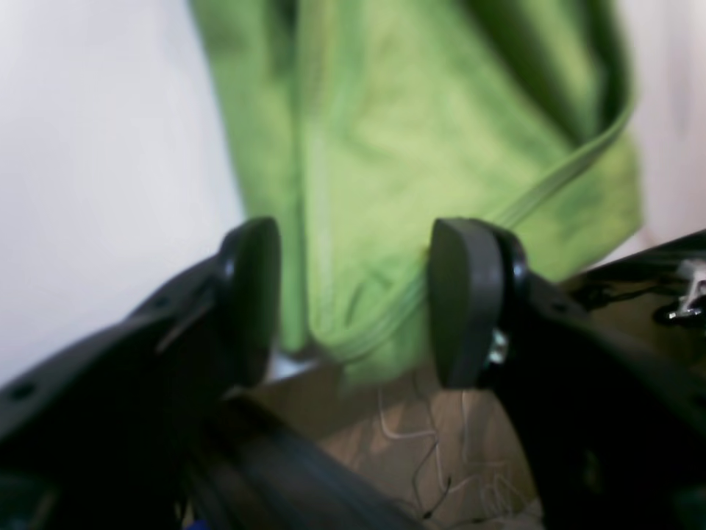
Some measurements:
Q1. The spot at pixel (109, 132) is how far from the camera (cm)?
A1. 10.3 centimetres

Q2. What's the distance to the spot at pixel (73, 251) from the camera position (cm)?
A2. 10.2 centimetres

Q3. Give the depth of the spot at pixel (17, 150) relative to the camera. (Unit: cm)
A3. 9.4 centimetres

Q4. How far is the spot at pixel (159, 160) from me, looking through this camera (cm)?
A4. 11.0 centimetres

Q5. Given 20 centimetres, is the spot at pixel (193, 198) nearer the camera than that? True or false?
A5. true

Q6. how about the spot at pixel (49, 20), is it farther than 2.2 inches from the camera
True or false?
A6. true

